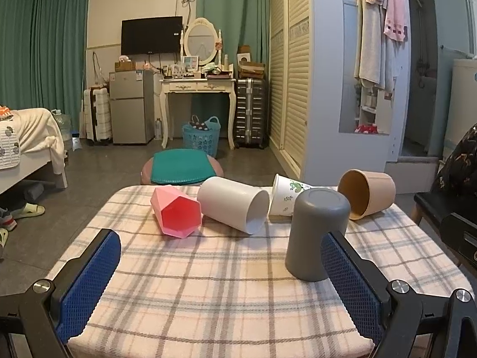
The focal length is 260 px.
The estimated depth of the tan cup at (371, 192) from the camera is 37 centimeters.
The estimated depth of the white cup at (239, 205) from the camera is 37 centimeters.
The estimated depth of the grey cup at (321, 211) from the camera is 27 centimeters.
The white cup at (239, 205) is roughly 7 centimeters across.
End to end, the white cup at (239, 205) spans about 12 centimeters.
